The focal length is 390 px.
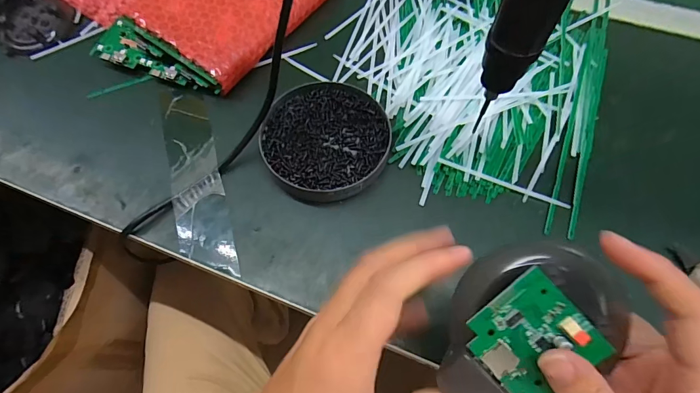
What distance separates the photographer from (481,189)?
33.5 centimetres

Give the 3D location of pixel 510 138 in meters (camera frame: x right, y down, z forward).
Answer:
(0.142, -0.051, 0.355)

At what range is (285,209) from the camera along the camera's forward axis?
32.6cm

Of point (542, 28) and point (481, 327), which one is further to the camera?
point (542, 28)

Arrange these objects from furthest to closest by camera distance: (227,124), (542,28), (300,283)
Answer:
1. (227,124)
2. (300,283)
3. (542,28)

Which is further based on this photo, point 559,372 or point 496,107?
point 496,107

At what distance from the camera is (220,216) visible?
323 mm

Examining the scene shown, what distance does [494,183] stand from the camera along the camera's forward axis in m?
0.336

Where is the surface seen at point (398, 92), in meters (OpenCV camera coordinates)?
(0.045, -0.098, 0.374)

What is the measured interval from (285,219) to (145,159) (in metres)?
0.148

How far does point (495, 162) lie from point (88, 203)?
357 mm

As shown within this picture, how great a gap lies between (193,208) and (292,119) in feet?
0.383

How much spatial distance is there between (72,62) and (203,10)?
0.159 metres

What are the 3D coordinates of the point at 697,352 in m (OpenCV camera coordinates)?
(0.152, 0.069, 0.175)

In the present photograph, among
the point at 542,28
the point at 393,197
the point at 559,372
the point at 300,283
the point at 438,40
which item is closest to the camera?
the point at 559,372

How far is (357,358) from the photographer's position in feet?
0.567

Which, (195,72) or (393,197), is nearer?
(393,197)

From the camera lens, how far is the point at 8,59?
0.400 meters

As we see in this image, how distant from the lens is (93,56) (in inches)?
15.59

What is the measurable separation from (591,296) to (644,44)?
0.328 meters

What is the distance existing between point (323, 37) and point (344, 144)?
146mm

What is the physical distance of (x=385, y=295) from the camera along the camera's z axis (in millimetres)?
183

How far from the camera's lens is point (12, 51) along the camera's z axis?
1.329 feet
